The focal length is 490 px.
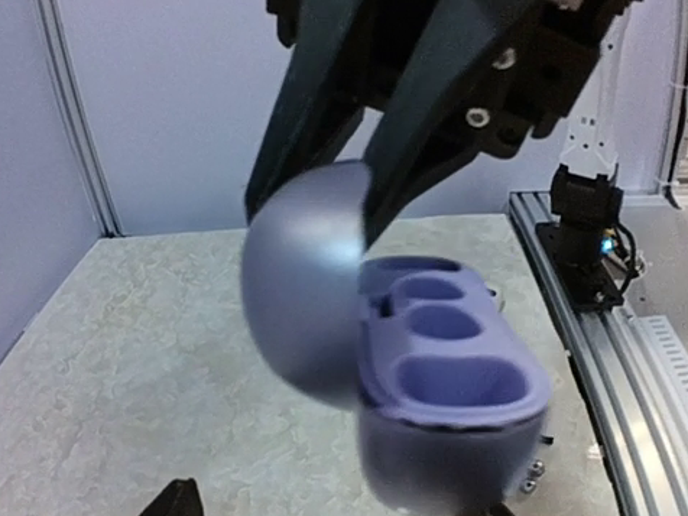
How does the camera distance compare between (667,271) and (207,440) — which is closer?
(207,440)

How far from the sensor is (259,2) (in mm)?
650

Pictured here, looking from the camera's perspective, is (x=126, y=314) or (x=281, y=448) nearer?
(x=281, y=448)

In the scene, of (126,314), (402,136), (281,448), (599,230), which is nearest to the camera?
(402,136)

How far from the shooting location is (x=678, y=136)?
687 mm

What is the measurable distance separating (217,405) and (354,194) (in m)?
0.46

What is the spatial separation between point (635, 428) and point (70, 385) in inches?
23.98

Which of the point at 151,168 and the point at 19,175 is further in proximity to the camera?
the point at 151,168

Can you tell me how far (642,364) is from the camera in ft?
1.48

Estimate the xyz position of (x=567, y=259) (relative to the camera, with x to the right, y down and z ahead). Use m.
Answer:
(0.289, 0.002, 0.594)

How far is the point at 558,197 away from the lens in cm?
54.6

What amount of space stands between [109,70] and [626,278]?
2.752 feet

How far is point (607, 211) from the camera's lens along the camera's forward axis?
1.701 ft

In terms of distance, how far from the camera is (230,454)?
0.42 metres

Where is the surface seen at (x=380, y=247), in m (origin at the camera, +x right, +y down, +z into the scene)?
(0.052, -0.014, 0.696)

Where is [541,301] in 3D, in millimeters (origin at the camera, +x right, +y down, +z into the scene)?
(238, 52, 561)

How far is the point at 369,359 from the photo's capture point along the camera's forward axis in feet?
0.23

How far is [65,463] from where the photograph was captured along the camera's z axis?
41.2 centimetres

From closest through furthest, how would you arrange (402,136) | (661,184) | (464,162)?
(402,136), (464,162), (661,184)

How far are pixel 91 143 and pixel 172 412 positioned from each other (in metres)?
0.56

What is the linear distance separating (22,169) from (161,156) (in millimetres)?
244

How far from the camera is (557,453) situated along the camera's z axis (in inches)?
15.15

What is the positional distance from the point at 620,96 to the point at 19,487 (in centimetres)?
96.2
